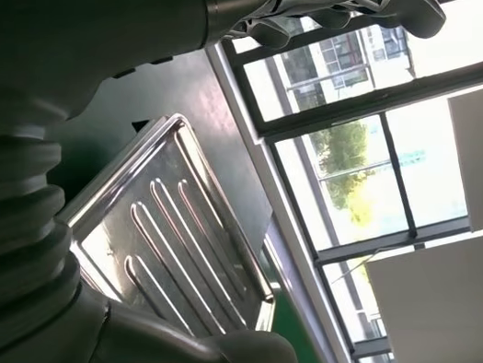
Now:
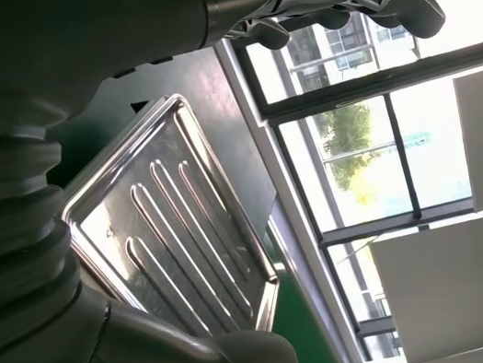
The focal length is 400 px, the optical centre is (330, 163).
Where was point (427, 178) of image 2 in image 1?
[422, 196]
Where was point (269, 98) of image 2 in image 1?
[265, 116]
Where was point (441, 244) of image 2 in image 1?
[436, 263]
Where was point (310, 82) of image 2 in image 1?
[306, 100]
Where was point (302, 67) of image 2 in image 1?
[298, 86]
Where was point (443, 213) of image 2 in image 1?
[439, 232]
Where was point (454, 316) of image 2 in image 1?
[451, 336]
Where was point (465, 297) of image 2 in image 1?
[461, 317]
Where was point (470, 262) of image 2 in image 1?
[466, 281]
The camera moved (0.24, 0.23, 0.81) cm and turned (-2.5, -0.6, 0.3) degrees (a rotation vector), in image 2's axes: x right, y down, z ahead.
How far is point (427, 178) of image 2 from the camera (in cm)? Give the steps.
Match in image 1: (422, 196)
Lens distortion: small
Without the rotation = (422, 196) rotated by (2.5, 0.6, -0.3) degrees = (426, 178)
Shift in x = 426 - 427 = -1 px, too small to triangulate
Depth by eye: about 324.0 cm
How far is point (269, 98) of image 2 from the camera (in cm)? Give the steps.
Match in image 1: (265, 116)
Lens distortion: small
Without the rotation = (265, 116) rotated by (2.5, 0.6, -0.3) degrees = (269, 99)
Shift in y = 99 - 98 = 1 px, too small to triangulate
Depth by eye: about 305.6 cm
